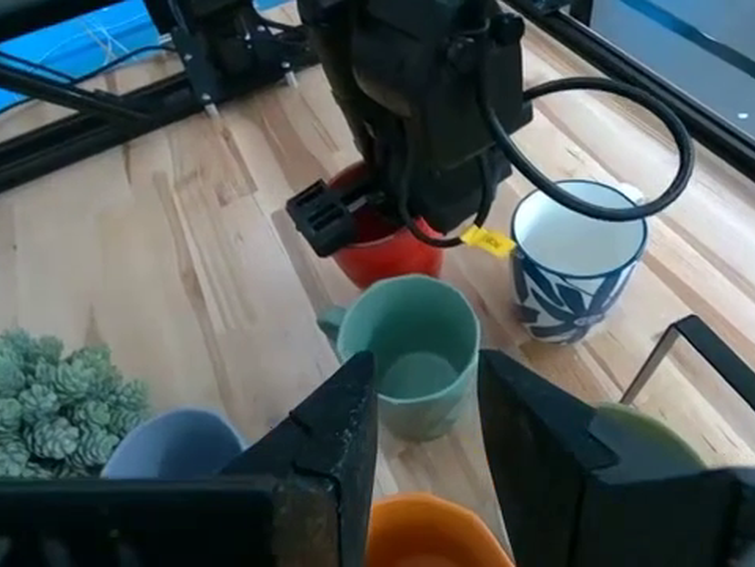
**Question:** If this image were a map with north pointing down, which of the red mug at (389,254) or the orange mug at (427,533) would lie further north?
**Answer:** the orange mug

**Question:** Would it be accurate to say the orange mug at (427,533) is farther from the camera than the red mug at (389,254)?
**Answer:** no

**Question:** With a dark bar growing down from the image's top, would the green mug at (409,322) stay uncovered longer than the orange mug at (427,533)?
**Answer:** no

